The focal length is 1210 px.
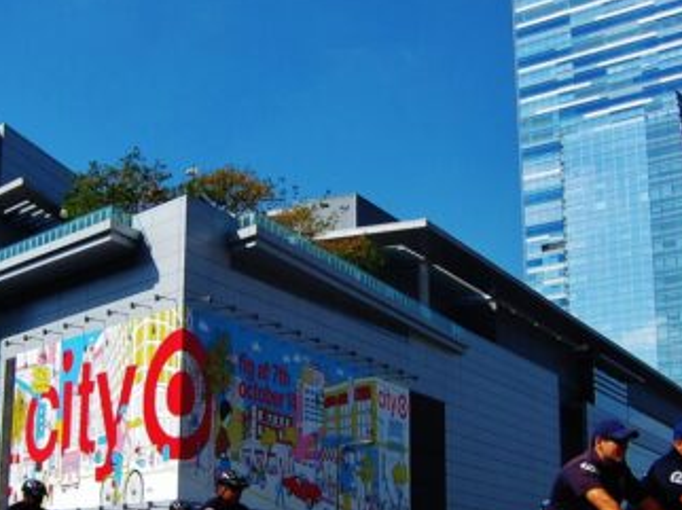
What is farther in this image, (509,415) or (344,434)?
(509,415)

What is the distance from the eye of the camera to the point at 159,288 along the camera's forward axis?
54752 millimetres

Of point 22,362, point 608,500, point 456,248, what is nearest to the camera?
point 608,500

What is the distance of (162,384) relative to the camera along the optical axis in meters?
52.5

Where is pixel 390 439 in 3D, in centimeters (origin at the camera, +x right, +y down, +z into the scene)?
(260, 974, 6382)

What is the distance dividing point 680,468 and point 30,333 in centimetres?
5694

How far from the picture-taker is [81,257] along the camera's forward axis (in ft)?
191

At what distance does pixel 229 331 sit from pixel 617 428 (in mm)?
48550

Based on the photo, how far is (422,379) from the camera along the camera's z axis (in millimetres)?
69493

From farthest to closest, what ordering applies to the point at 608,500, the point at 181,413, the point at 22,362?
the point at 22,362, the point at 181,413, the point at 608,500

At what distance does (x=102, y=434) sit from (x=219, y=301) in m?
8.11

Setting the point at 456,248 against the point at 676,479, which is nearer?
the point at 676,479

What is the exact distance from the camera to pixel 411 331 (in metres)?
68.9

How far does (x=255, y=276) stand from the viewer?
58874 millimetres

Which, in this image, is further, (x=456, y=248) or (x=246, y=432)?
(x=456, y=248)

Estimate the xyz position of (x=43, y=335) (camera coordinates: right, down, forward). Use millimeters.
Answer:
(-15212, 4134, 61304)

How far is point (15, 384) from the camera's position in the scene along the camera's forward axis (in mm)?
61447

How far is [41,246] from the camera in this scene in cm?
5936

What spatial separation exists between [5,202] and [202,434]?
2137cm

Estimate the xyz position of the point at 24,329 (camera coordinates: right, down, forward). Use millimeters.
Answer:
(-16895, 3976, 63963)

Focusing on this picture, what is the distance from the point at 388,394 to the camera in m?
63.9

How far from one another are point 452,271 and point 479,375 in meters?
7.13

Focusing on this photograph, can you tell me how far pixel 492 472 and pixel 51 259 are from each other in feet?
105
